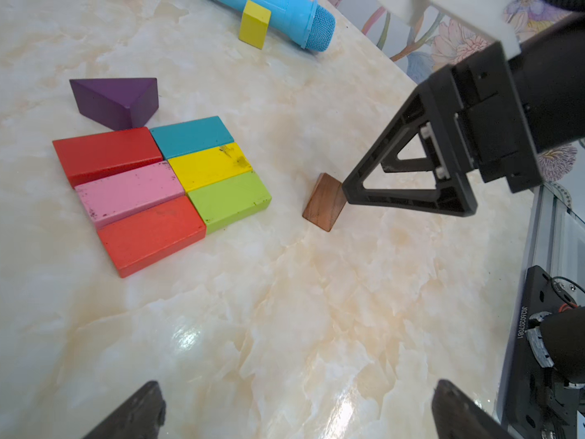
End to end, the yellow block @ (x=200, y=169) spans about 2 inches.
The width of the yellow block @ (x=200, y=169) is 1 inch.
